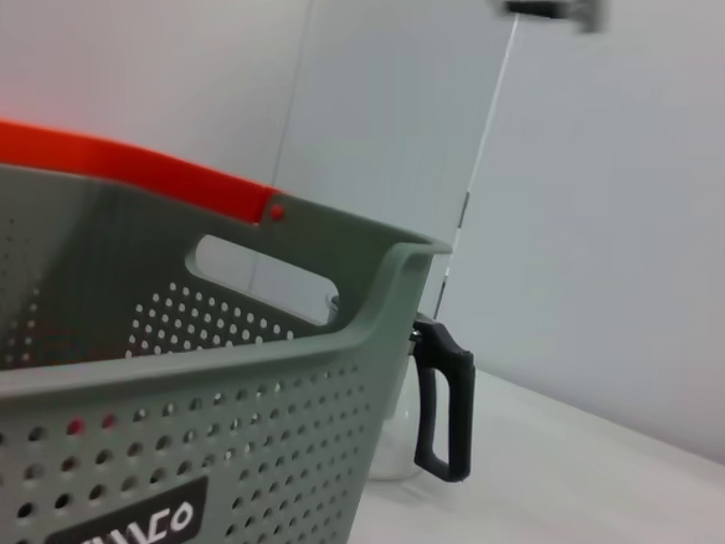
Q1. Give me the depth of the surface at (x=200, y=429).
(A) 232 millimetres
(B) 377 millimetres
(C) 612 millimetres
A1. (A) 232 millimetres

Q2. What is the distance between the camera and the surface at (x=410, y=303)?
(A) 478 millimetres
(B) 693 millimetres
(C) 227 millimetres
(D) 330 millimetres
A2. (D) 330 millimetres

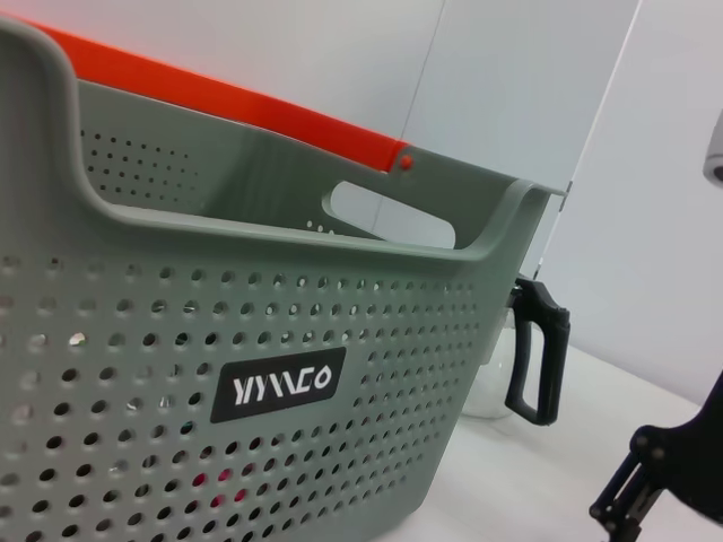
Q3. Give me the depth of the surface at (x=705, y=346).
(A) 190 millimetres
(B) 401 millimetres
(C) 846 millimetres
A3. (C) 846 millimetres

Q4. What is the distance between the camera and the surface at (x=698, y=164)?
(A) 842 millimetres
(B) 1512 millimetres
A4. (A) 842 millimetres

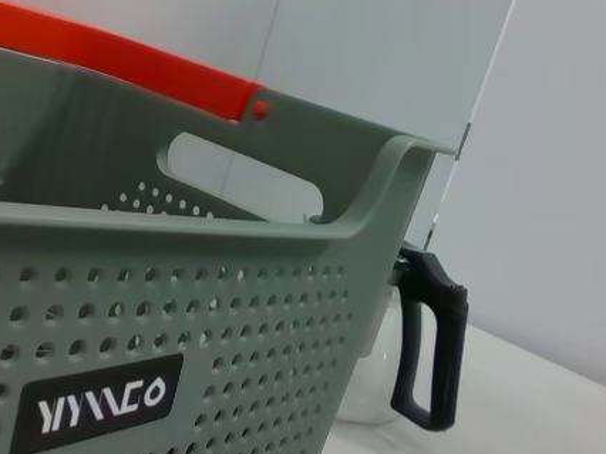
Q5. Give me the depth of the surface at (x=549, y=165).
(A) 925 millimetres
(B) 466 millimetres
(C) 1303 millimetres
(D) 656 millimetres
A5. (A) 925 millimetres

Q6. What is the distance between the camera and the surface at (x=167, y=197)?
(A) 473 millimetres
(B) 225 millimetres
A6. (A) 473 millimetres

